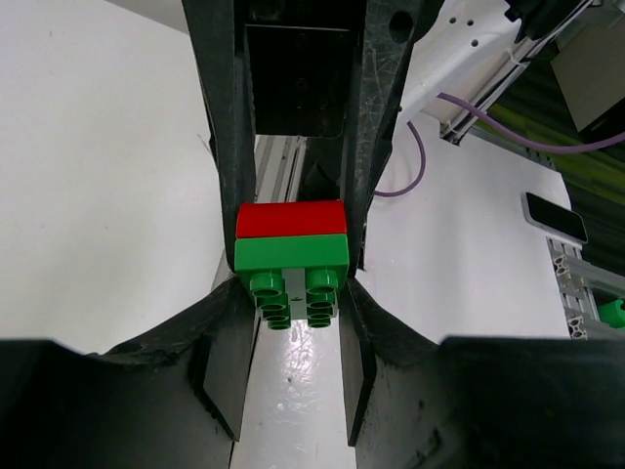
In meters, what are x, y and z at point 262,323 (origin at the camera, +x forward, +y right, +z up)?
(0.453, -0.059, -0.101)

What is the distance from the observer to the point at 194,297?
444 mm

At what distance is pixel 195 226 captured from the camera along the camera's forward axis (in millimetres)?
488

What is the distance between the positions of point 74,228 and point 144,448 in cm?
45.0

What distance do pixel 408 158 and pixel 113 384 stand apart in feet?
2.321

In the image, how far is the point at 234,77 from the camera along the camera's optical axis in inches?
4.81

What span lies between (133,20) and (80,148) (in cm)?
28.9

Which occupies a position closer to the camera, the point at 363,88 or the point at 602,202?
the point at 363,88

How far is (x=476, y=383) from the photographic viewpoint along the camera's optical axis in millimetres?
32

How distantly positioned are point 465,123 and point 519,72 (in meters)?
0.123

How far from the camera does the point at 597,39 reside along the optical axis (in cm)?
283.0

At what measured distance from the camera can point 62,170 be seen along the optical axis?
46.1 cm

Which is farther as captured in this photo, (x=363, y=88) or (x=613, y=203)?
(x=613, y=203)

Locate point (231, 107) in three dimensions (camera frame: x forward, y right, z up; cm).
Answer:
(12.3, -2.6, 4.2)

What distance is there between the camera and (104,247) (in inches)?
17.08

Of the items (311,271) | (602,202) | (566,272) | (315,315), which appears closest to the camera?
(311,271)

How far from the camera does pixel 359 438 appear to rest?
0.250ft
